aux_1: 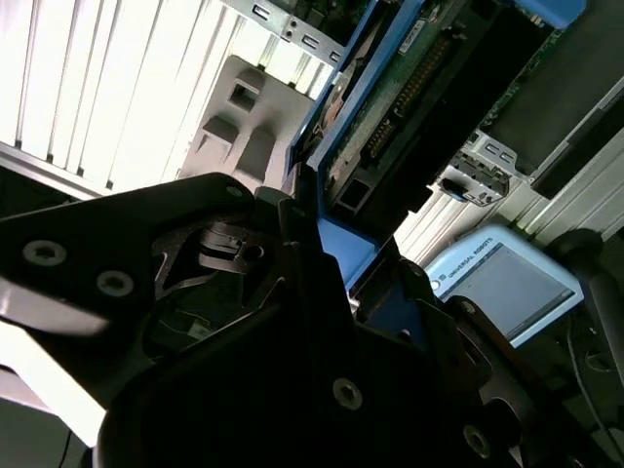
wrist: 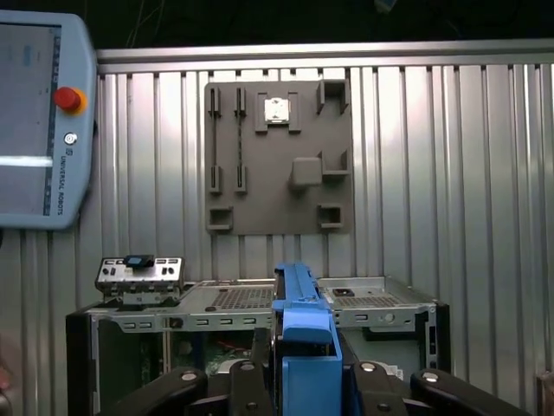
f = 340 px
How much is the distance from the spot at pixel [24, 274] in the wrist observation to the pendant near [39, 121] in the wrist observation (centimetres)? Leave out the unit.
21.7
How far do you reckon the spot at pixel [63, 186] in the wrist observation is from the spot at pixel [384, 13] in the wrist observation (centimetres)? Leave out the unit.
130.5
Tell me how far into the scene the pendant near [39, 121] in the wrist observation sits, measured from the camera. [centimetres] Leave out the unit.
45.8
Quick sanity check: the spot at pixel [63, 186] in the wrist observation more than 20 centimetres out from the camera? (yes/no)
Yes.
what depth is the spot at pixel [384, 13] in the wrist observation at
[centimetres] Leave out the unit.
128.9
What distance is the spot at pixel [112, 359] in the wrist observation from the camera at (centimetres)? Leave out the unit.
36.0
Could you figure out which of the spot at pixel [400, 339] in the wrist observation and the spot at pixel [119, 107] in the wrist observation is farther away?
spot at pixel [119, 107] in the wrist observation
